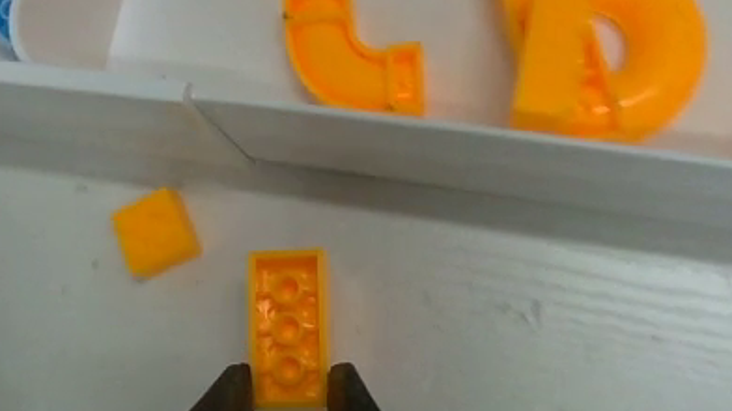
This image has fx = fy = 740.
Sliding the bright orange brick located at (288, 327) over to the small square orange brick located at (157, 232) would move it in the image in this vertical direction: up.
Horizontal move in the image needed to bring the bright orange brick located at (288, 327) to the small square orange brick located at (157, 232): left.
